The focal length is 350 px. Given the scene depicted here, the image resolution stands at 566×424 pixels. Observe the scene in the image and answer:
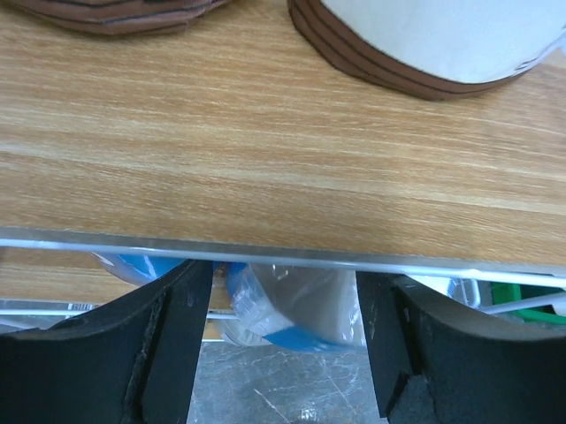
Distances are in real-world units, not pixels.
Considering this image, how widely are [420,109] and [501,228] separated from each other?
48 millimetres

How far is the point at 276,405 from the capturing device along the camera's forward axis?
44.7 centimetres

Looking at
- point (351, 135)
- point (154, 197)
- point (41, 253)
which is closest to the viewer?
point (154, 197)

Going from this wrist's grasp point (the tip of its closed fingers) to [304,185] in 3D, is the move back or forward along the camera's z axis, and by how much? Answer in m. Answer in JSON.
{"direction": "back", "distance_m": 0.051}

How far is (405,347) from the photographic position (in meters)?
0.087

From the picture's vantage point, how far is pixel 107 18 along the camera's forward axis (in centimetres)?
9.4

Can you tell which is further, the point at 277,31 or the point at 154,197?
the point at 277,31

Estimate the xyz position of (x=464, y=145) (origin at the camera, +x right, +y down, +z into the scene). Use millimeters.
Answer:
(62, -24, 120)

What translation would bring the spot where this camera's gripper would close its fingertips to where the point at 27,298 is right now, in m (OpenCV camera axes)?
(-0.162, 0.035, 0.066)

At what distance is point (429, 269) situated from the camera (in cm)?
10.5

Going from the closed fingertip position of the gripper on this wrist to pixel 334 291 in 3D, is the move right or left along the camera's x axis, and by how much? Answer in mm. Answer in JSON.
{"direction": "right", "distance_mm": 23}

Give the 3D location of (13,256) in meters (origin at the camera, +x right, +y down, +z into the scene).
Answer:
(-0.178, 0.028, 0.222)

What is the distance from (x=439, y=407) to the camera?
7.2 cm

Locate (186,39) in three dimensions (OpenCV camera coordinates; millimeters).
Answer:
(-32, -55, 109)

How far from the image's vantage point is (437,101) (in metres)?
0.125

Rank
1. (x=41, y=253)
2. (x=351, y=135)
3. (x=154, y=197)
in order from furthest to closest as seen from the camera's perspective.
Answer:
(x=41, y=253) → (x=351, y=135) → (x=154, y=197)

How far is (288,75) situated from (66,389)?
0.330 feet

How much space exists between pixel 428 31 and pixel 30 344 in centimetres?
11.3

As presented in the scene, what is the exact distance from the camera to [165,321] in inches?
3.58

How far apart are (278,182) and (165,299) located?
4.4 centimetres

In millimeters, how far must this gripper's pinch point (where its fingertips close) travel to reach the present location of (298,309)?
30

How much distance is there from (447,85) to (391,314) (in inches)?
3.02

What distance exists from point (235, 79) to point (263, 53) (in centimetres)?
1.6

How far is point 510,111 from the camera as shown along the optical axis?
0.133 meters

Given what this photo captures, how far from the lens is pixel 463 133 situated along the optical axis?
4.81 inches

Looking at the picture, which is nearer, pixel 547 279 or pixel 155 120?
pixel 155 120
